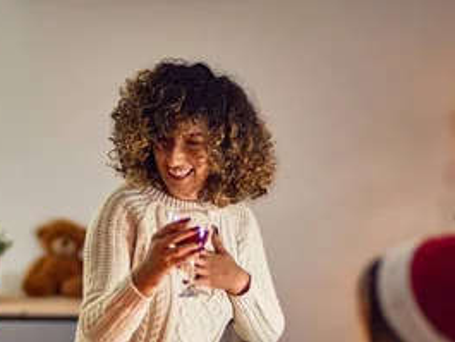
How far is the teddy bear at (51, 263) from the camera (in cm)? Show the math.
Opposite edges: (54, 219), (54, 296)
True span ≈ 28.0 cm
Span in pixels = 296 − 219 = 77 px
Focal length ≈ 1370 px
Distance = focal length × true span ÷ span in pixels = 1370 × 28.0 ÷ 77 = 498.2 cm
